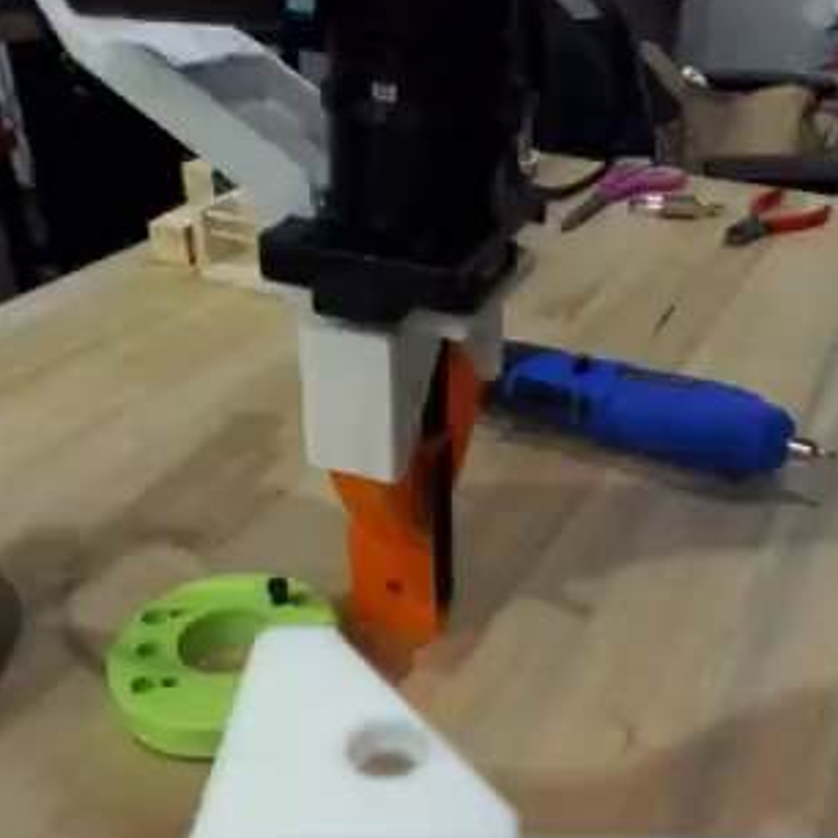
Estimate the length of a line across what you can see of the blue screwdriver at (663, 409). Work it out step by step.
Physical size ≈ 4.4 cm
Edge pixels: (652, 457), (672, 375)
Apparent size = √((672 − 652)² + (457 − 375)²) = 84 px
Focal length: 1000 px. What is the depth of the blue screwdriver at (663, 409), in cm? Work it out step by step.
Distance from the camera = focal length × physical size / apparent size = 1000 × 4.4 / 84 = 52.4 cm
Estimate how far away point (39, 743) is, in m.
0.367
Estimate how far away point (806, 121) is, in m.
1.509
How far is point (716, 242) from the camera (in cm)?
82.6
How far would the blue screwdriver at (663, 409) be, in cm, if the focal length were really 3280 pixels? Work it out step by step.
Distance from the camera = focal length × physical size / apparent size = 3280 × 4.4 / 84 = 171.8 cm
